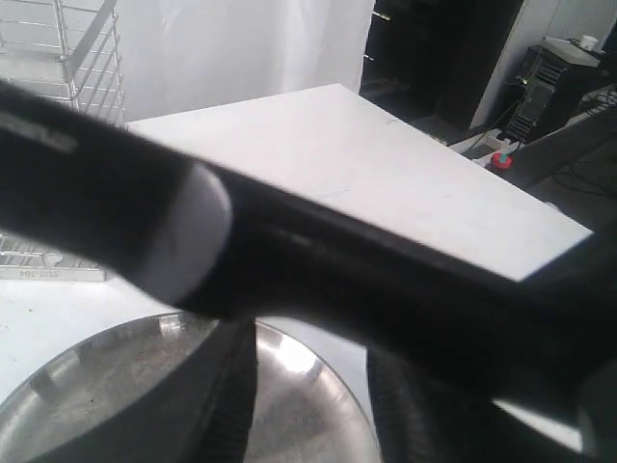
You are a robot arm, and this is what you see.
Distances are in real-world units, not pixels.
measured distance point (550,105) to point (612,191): 1.9 ft.
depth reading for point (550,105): 8.3 ft.
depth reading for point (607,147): 10.4 ft.
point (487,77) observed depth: 8.1 ft.
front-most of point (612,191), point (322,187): Point (322,187).
